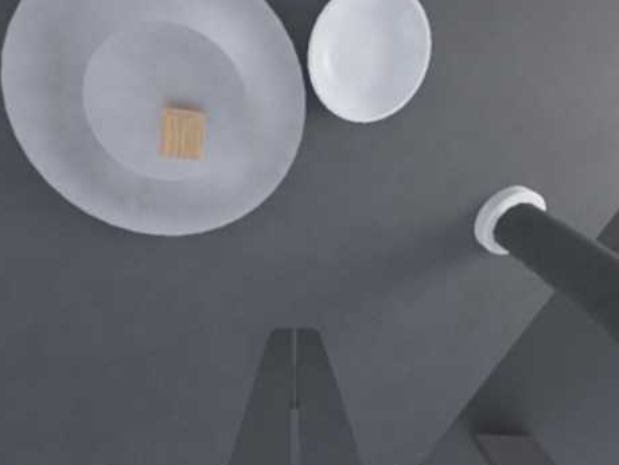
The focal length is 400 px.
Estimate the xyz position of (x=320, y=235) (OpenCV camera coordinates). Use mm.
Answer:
(13, 3, 464)

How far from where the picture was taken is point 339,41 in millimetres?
361

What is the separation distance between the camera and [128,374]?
487mm

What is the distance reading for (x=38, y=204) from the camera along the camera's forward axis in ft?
1.192

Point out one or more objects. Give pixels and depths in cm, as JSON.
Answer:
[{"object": "cube", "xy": [182, 134], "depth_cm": 33.1}, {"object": "bowl", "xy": [369, 50], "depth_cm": 37.2}, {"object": "plate", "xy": [137, 64], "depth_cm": 32.7}]

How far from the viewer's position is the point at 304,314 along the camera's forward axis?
0.517 metres

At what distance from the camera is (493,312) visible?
619 millimetres

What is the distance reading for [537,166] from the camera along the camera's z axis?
0.502m

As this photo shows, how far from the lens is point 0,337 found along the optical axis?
418mm

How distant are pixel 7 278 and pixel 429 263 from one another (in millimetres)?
478

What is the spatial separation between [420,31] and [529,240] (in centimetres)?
25.8

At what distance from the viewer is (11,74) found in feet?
0.969

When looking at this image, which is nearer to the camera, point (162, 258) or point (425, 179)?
point (162, 258)

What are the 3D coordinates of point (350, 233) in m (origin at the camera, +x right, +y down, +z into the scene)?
(0.049, 0.001, 0.474)

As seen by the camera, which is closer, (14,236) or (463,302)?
(14,236)

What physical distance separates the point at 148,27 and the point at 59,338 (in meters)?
0.338

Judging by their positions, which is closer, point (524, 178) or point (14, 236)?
point (14, 236)

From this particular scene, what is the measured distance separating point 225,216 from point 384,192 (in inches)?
7.19
